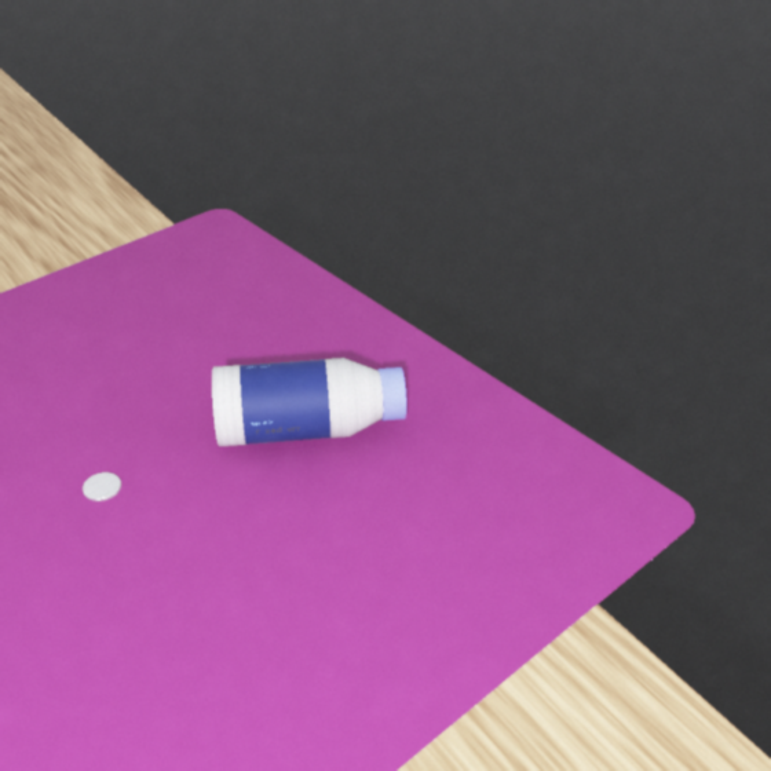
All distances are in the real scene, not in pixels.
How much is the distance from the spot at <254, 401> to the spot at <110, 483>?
9.2 centimetres
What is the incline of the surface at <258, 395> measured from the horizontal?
39°
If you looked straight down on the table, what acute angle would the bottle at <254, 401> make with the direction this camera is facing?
83°
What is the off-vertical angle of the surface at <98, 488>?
90°
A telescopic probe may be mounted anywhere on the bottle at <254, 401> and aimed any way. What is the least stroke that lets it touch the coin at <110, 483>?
5.7 centimetres
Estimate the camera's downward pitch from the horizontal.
39°
